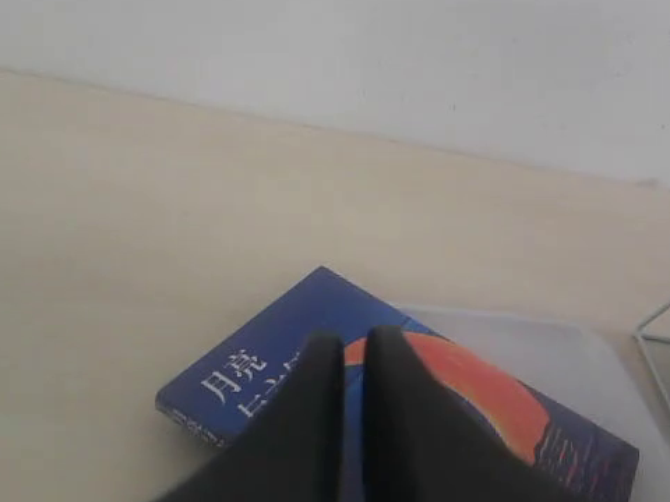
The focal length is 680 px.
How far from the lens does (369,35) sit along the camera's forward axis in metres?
0.645

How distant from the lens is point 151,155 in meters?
0.585

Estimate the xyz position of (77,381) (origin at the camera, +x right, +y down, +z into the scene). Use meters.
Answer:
(-0.132, 0.067, 0.363)

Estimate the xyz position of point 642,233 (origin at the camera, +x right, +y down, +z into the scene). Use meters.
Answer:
(0.283, -0.016, 0.627)

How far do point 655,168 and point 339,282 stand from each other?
1.475 feet

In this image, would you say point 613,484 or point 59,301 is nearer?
point 613,484

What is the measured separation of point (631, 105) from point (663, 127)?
44 mm

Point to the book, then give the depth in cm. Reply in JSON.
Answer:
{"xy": [246, 375], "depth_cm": 34.7}

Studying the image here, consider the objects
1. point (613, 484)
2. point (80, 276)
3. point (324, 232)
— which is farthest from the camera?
point (324, 232)

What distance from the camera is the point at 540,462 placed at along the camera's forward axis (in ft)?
1.137

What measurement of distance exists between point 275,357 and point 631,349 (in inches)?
10.18

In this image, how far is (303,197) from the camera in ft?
1.871

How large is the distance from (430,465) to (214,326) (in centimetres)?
35.1

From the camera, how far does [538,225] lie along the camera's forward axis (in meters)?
0.603

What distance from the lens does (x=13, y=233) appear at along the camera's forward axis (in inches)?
18.09

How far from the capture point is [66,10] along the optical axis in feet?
2.105

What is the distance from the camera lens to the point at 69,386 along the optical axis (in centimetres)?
35.8

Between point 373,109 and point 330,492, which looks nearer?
point 330,492
